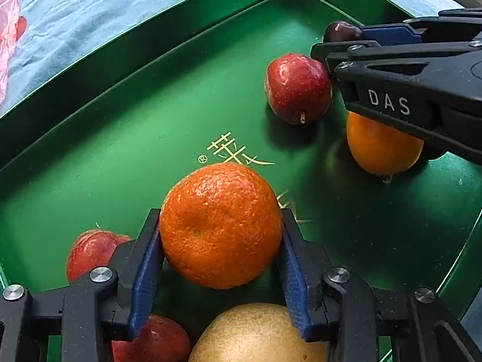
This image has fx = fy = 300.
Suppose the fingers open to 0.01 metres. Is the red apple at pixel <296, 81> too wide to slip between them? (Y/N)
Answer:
Y.
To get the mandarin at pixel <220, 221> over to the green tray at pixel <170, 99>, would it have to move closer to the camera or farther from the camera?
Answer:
farther
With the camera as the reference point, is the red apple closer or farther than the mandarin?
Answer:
farther
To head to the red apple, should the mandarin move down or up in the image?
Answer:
up
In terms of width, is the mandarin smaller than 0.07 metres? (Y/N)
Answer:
Y.
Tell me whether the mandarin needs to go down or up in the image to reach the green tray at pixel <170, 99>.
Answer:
up
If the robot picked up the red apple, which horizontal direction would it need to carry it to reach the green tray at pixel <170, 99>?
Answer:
left
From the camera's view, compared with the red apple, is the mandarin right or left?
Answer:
left
